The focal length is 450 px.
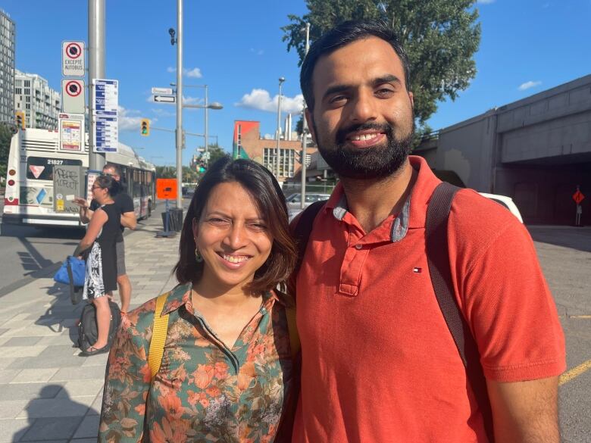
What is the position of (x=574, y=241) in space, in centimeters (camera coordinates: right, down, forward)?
(1051, 74, 1681)

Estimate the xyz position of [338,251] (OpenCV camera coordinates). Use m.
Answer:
(0.15, 0.10, 1.54)

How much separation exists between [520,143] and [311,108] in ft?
74.7

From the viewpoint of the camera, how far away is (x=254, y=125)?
73500 millimetres

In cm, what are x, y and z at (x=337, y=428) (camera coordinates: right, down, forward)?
(13, 65, 140)

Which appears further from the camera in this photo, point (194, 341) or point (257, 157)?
point (257, 157)

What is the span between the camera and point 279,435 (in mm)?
1786

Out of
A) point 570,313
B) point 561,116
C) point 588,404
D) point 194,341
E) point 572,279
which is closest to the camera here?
point 194,341

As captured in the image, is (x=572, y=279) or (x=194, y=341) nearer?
(x=194, y=341)

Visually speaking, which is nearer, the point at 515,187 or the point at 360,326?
the point at 360,326

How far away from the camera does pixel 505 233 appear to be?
116cm

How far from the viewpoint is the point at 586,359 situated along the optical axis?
4.70 m

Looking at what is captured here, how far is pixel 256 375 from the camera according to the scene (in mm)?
1696

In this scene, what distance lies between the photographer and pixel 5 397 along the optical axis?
12.2ft

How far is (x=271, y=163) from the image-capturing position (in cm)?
7500

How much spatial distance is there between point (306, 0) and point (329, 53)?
1152 inches

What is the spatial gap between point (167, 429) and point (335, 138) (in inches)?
47.8

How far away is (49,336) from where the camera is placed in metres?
5.22

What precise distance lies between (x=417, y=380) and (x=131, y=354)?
981 millimetres

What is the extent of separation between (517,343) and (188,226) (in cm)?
140

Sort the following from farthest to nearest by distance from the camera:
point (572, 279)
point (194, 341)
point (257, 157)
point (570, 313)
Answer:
point (257, 157), point (572, 279), point (570, 313), point (194, 341)

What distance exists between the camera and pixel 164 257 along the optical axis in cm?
1084

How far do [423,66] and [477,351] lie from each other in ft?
89.8
